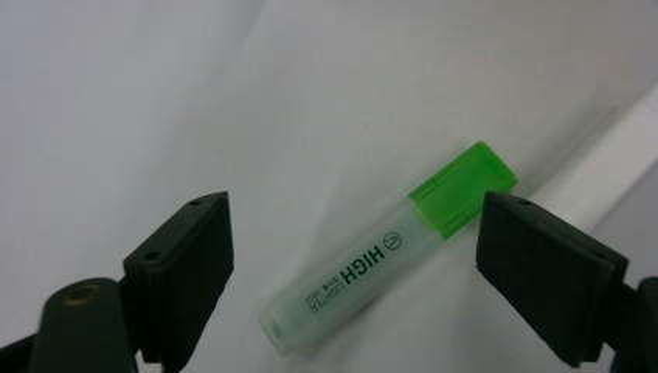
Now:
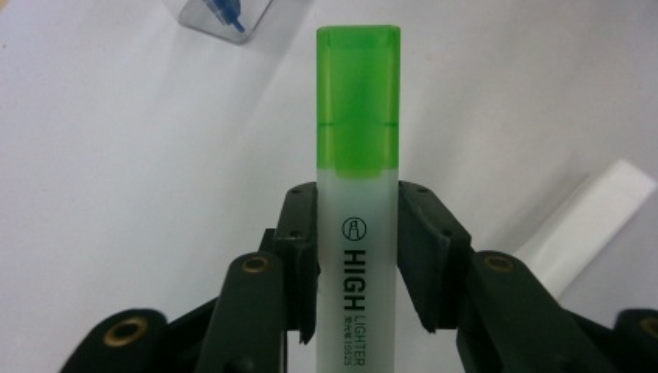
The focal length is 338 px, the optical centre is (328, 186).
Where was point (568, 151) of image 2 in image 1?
[593, 84]
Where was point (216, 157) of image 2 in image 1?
[203, 100]
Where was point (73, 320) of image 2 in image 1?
[54, 278]
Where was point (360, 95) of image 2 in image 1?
moved
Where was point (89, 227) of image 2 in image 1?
[66, 179]
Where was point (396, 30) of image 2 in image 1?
moved
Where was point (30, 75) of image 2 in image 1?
out of view
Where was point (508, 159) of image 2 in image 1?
[526, 94]
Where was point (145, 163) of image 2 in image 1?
[124, 109]
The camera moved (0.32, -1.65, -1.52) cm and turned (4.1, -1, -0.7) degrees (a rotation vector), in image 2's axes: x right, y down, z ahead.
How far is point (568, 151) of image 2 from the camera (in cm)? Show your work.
Match in image 1: (593, 84)
Lens distortion: small
Without the rotation = (593, 84) rotated by (-4.1, 1, 0.7) degrees = (599, 112)
Parallax in y = 112 - 151 = -39 px
Pixels from centre = 112 - 186 = -74 px
Depth = (focal length · move down - pixels from centre · move ahead) / parallax = (338 · (-1.65) - (-74) · (-1.52)) / (-39) = (-557.7 - 112.48) / (-39) = -670.18 / (-39) = 17.2 cm
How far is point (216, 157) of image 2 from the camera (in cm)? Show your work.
Match in image 1: (203, 100)
Lens distortion: small
Without the rotation = (203, 100) rotated by (-4.1, 1, 0.7) degrees = (212, 124)
Parallax in y = 124 - 157 = -33 px
Pixels from centre = 124 - 186 = -62 px
Depth = (focal length · move down - pixels from centre · move ahead) / parallax = (338 · (-1.65) - (-62) · (-1.52)) / (-33) = (-557.7 - 94.24) / (-33) = -651.94 / (-33) = 19.8 cm
